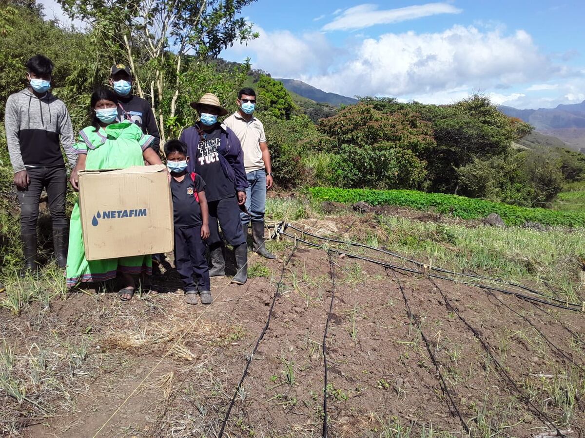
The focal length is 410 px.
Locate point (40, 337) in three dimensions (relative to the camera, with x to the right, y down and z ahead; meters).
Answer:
(-1.63, 0.77, 2.63)

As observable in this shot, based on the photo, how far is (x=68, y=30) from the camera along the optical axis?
11656 millimetres

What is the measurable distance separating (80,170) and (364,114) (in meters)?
11.9

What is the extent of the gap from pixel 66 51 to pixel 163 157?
7167 mm

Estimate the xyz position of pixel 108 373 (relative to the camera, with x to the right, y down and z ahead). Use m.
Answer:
(-1.07, 0.90, 2.36)

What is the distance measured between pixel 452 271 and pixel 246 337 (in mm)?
2765

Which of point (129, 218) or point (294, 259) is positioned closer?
point (129, 218)

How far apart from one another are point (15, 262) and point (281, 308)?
228 cm

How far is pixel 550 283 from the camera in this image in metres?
4.59

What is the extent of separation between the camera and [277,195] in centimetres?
999

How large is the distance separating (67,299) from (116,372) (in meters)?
0.98

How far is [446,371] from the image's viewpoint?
268 centimetres

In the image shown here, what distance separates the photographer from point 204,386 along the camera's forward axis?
2.28 m

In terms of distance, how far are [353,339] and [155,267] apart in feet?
6.35

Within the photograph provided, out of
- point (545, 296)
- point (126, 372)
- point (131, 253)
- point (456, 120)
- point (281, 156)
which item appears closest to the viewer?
point (126, 372)

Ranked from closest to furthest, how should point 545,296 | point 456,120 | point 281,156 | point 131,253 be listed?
point 131,253 < point 545,296 < point 281,156 < point 456,120

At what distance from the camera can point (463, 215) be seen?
37.4 ft

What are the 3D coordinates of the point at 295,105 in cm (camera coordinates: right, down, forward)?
(22, -936, 3338)

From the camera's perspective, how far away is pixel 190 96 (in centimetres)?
571

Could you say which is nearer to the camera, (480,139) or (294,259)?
(294,259)

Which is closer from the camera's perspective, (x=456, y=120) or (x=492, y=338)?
(x=492, y=338)

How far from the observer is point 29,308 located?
9.43 ft

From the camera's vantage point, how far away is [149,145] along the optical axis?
3223mm
